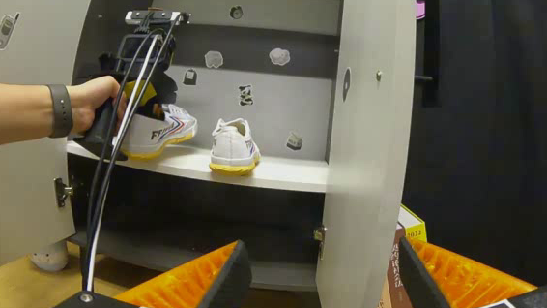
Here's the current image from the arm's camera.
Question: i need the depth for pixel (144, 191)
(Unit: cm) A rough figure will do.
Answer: The camera is 73 cm from pixel (144, 191).

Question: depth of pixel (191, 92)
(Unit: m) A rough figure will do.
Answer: I'd say 0.74 m.

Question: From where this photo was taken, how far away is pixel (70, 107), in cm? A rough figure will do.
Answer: Depth: 28 cm.

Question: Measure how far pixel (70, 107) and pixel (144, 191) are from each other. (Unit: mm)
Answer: Estimated: 488 mm.

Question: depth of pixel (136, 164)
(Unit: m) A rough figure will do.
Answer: Roughly 0.47 m.

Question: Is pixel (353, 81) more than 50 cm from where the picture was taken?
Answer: No.

